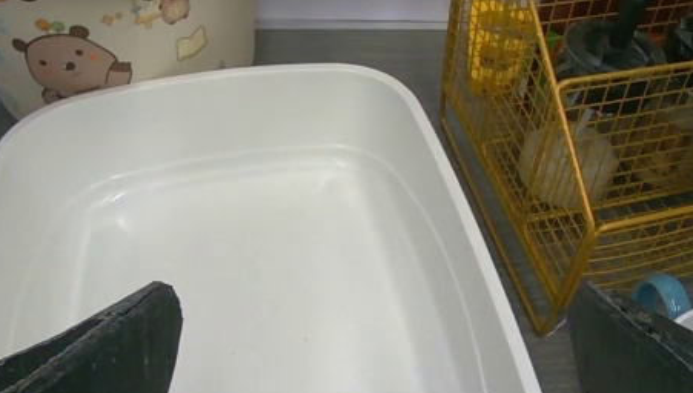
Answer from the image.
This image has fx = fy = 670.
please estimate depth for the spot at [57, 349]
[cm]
Estimated at 10.5 cm.
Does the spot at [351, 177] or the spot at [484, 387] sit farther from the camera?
The spot at [351, 177] is farther.
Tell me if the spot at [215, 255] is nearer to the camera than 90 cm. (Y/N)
Y
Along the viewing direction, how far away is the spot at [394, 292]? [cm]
44.0 cm from the camera.
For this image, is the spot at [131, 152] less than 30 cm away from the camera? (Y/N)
N
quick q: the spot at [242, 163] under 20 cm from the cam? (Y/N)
N
